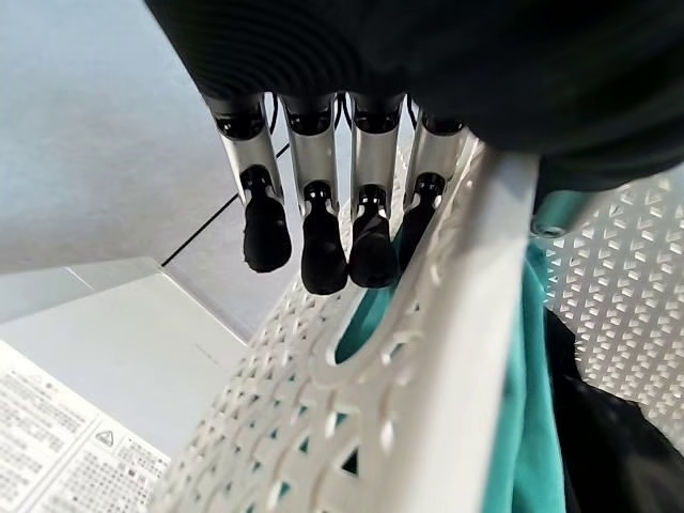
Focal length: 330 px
**Question:** How far off is point [497, 364] from whoever took this picture (metres)? Leave out the unit.
**Answer:** 0.075

**Question:** Find out if point [487, 397] is farther than 0.053m from the camera
Answer yes or no.
**Answer:** yes

**Question:** How far is point [612, 168] from where the picture was taken (metres)? Leave out the unit.
**Answer:** 0.066

